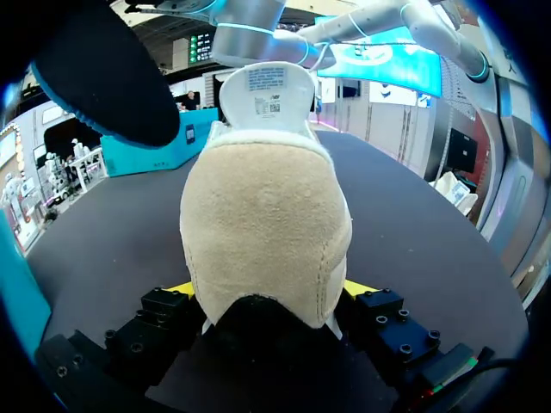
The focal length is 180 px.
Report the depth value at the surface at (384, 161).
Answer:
45.8 cm
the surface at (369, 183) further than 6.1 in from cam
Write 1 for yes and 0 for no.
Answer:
1
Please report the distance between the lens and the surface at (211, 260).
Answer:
6.3 cm
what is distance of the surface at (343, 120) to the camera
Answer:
508.5 cm
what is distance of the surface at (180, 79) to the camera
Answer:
522.6 cm
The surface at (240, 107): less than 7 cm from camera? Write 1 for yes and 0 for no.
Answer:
0
